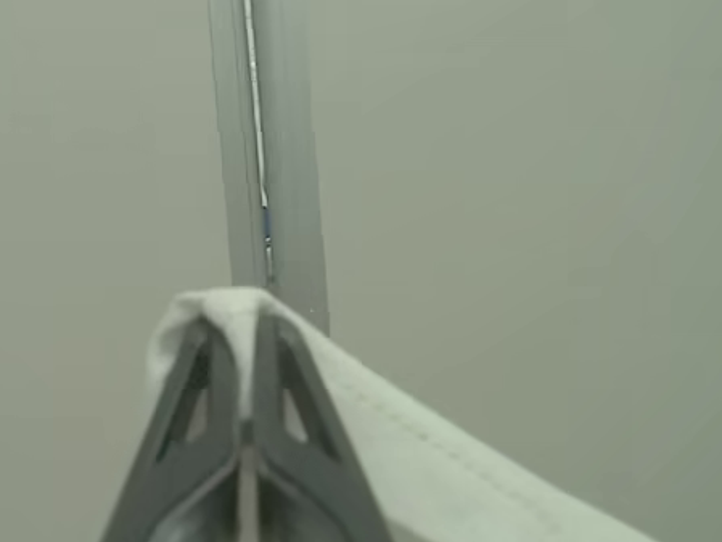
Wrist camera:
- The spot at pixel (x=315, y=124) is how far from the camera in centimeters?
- 55 cm
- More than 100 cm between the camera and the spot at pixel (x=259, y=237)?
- no
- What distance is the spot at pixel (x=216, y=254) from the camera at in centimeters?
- 54 cm
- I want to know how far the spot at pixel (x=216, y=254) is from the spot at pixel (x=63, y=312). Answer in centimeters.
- 11 cm
